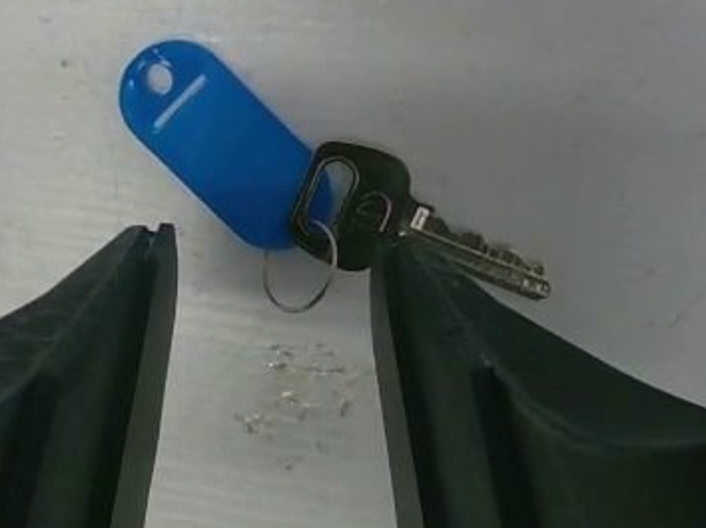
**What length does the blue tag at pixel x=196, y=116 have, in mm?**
Probably 42 mm.

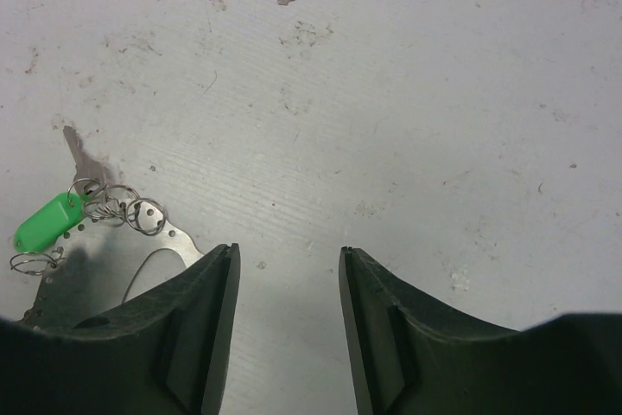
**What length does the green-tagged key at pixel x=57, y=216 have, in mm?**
Probably 50 mm.

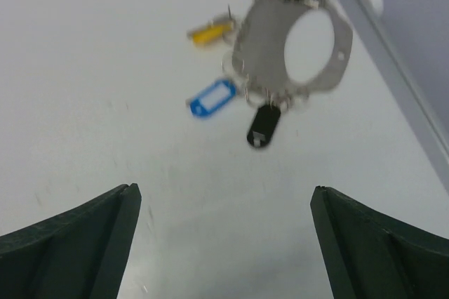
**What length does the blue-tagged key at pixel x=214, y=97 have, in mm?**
Probably 50 mm.

